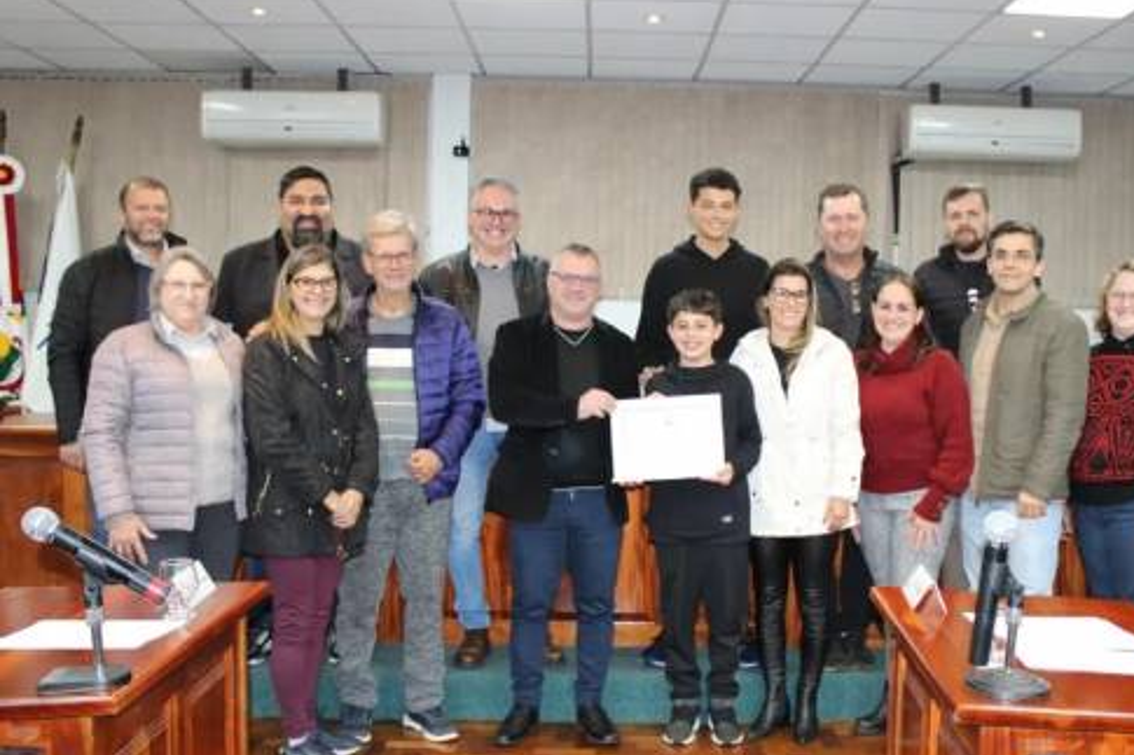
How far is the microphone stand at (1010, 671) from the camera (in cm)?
181.2
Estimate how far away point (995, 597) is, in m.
1.859
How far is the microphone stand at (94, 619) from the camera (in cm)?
173.8
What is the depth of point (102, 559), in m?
1.863
